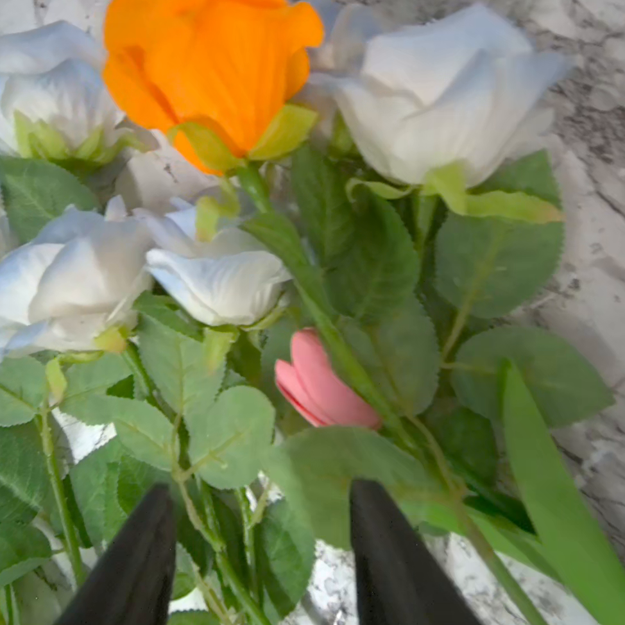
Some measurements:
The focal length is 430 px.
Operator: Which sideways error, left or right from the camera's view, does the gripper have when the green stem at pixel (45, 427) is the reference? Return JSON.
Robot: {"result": "right"}
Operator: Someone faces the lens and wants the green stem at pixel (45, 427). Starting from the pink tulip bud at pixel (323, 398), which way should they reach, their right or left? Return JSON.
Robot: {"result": "right"}
